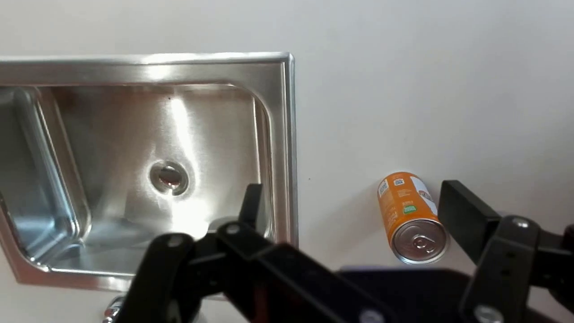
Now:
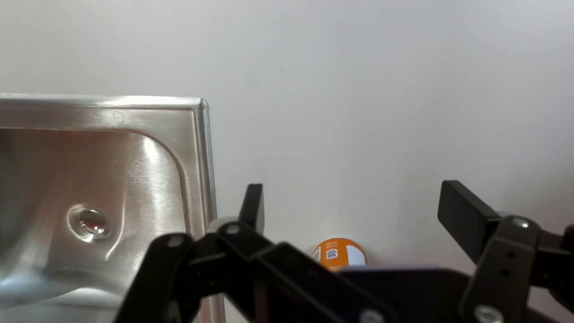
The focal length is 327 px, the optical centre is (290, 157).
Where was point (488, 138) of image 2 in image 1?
[538, 77]
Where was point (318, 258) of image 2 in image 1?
[386, 188]
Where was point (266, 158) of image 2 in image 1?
[341, 103]
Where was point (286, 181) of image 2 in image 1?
[358, 122]
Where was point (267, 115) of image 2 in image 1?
[344, 64]
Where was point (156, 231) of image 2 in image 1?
[227, 183]
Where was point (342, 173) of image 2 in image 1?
[408, 114]
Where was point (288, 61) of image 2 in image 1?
[365, 16]
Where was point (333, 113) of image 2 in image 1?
[402, 60]
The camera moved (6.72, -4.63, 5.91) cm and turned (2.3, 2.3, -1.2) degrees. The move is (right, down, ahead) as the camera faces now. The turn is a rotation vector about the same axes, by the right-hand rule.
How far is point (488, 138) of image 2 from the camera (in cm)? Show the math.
In image 1: (538, 77)
Lens distortion: small
Without the rotation = (538, 77) rotated by (-2.3, -2.3, 1.2) degrees = (517, 98)
Disparity in y = 98 - 138 = -40 px
Pixels from centre = 98 - 157 = -59 px
Depth = (focal length * move down - pixels from centre * move ahead) / disparity = (327 * (-4.63) - (-59) * 5.91) / (-40) = (-1514.01 - (-348.69)) / (-40) = -1165.32 / (-40) = 29.1 cm
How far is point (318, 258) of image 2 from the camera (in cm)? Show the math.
In image 1: (386, 188)
Lens distortion: small
Without the rotation = (386, 188) rotated by (-2.3, -2.3, 1.2) degrees = (372, 203)
Disparity in y = 203 - 258 = -55 px
Pixels from centre = 203 - 157 = 46 px
Depth = (focal length * move down - pixels from centre * move ahead) / disparity = (327 * (-4.63) - 46 * 5.91) / (-55) = (-1514.01 - 271.86) / (-55) = -1785.87 / (-55) = 32.5 cm
